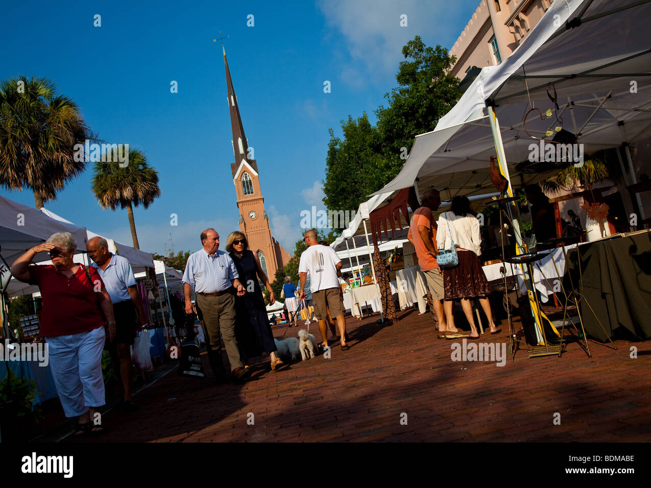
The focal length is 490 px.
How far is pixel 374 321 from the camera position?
46.6 ft

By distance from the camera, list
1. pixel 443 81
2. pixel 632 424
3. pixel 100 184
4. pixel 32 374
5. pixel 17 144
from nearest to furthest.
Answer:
1. pixel 632 424
2. pixel 32 374
3. pixel 17 144
4. pixel 443 81
5. pixel 100 184

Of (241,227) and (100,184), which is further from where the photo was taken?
(241,227)

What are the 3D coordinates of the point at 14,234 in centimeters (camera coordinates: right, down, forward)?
(-507, -15, 800)

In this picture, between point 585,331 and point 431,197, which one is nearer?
point 585,331

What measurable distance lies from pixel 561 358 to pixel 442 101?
2020cm

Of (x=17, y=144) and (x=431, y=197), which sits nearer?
(x=431, y=197)

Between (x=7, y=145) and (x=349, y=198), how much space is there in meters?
21.8

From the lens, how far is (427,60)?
24.1 metres

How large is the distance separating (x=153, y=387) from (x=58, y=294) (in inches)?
155

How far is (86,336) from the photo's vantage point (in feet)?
16.2

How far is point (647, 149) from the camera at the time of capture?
1177cm

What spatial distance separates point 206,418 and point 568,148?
22.7 feet

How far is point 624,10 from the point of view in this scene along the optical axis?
5.37 m

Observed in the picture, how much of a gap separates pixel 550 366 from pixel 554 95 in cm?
355

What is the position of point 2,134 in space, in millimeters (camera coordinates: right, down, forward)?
(-11720, -3979, 17822)

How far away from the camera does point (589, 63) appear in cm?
666

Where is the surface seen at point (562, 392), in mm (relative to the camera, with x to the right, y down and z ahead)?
(1735, 1086, 3572)

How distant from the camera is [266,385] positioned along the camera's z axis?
625cm

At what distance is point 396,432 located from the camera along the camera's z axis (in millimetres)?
3236

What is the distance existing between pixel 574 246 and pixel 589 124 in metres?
5.33

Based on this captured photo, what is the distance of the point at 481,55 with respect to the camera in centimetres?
2853

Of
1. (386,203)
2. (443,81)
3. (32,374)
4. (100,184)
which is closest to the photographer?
(32,374)
